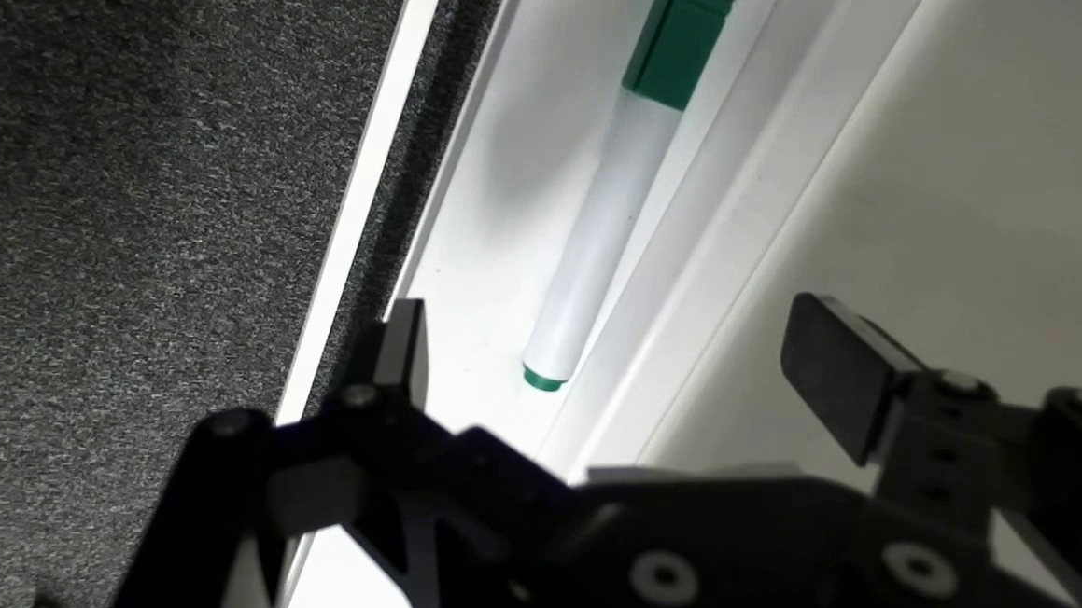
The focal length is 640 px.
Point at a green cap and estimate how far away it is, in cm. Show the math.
Position in the image: (686, 19)
Edges: (646, 21), (711, 49)
Apparent span = sqrt((711 - 646)^2 + (49 - 21)^2) = 71 px
Actual span ≈ 1.8 cm
Depth = focal length * actual span / apparent span = 640 * 1.8 / 71 = 16.2 cm
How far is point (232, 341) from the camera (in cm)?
90.3
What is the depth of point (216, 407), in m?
0.947
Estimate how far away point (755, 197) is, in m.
0.179
